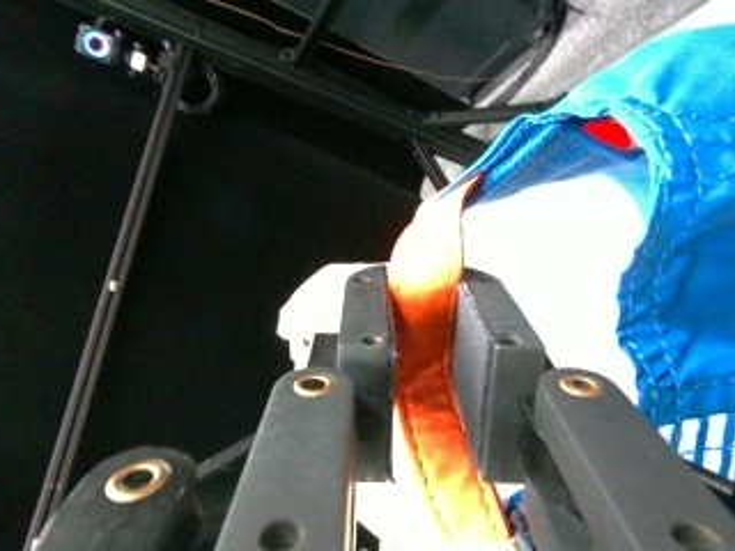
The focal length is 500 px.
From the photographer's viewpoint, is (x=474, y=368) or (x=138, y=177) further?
(x=138, y=177)

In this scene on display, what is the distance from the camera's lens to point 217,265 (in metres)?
1.337

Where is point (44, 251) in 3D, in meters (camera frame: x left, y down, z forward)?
(0.731, -0.055, 1.133)

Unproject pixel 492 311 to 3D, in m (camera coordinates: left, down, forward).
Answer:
(-0.023, 0.007, 0.092)

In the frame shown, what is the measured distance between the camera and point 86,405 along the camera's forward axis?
109.2 cm

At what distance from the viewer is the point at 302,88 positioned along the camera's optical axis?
147.8cm

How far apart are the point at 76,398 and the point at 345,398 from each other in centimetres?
122.0

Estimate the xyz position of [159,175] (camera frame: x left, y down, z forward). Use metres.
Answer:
(0.544, -0.262, 1.310)

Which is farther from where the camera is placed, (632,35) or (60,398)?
(632,35)

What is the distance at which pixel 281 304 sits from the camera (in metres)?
1.405

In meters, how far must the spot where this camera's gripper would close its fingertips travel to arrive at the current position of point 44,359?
1.220

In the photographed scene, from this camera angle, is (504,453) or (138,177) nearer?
(504,453)

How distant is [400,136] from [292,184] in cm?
41.1

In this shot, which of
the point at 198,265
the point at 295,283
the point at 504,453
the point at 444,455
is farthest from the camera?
the point at 295,283

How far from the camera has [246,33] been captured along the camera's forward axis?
1.432 metres

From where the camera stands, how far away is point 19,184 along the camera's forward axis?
1.141m

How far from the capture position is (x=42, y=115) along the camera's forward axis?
1199 mm

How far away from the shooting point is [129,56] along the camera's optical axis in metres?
1.327

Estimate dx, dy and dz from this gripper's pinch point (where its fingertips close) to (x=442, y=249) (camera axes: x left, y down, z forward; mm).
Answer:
(-7, -15, 9)

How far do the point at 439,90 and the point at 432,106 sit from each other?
6.5 cm

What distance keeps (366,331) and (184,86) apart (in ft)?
4.964

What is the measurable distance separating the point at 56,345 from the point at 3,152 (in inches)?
18.11

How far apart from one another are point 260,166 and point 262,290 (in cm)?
37.3

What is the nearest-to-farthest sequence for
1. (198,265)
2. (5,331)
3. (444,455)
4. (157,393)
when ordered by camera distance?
(444,455) < (5,331) < (157,393) < (198,265)

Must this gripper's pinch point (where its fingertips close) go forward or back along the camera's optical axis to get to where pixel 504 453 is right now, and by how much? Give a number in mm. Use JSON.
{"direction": "back", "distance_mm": 27}

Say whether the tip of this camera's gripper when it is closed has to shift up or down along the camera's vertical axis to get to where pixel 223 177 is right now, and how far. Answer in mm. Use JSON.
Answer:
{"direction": "up", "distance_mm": 282}

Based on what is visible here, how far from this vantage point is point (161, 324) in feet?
4.034
